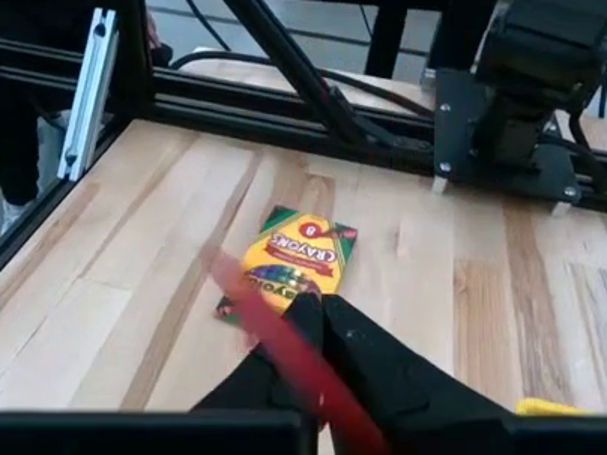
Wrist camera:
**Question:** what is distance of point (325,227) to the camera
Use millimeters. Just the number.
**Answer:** 390

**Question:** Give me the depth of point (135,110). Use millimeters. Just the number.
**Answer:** 485

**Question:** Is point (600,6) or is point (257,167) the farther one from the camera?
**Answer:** point (257,167)

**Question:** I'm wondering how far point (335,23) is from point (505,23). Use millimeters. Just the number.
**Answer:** 2599

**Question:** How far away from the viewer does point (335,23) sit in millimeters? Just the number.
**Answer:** 2769

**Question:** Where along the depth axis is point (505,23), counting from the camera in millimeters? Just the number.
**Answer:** 371

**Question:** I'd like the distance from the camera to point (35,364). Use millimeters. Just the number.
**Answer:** 289

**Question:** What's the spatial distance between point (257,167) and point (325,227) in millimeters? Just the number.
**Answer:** 103

